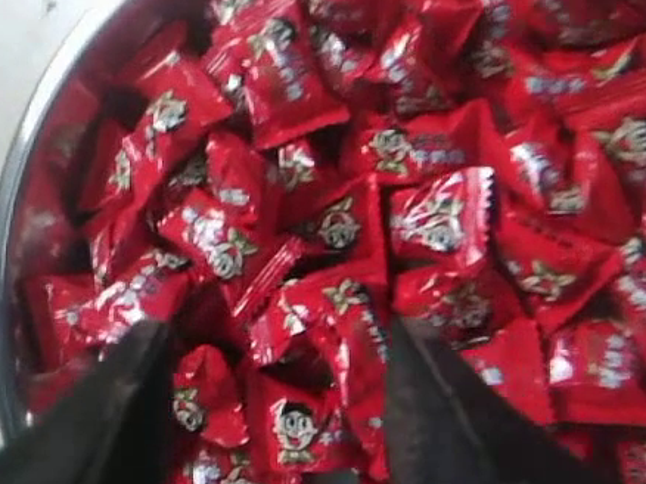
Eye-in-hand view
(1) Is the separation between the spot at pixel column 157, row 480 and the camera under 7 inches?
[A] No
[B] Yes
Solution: B
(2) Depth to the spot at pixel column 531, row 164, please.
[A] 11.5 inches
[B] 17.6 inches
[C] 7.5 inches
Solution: C
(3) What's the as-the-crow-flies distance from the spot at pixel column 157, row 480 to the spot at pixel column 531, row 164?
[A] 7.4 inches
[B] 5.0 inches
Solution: B
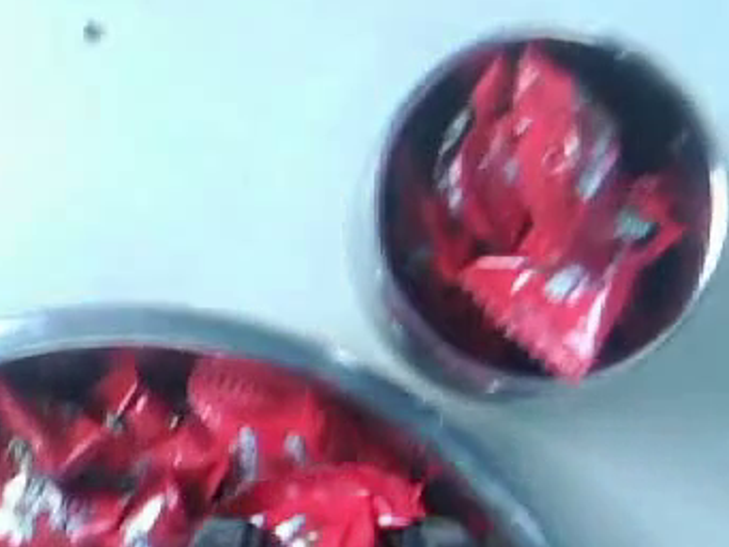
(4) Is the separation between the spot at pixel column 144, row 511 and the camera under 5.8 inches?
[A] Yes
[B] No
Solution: B
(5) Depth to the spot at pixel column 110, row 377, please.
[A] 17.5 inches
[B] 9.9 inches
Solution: B
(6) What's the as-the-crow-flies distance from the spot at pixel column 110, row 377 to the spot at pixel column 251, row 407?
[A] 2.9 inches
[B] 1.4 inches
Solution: B
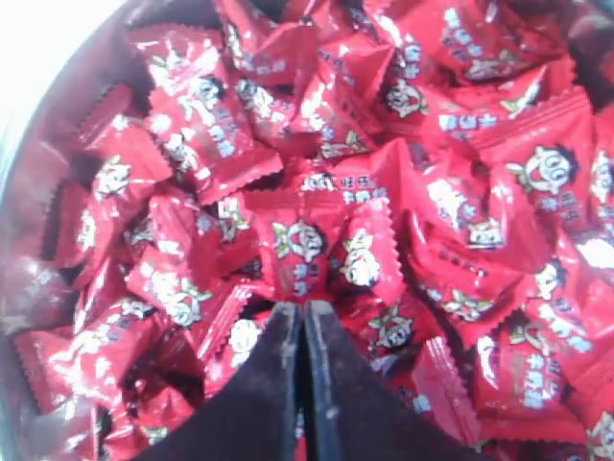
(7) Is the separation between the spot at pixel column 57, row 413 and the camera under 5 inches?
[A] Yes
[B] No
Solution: B
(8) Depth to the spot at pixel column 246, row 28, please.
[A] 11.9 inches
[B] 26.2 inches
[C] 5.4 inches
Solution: C
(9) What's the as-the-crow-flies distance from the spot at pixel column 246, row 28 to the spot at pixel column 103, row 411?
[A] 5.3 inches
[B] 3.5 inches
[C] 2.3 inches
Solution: A
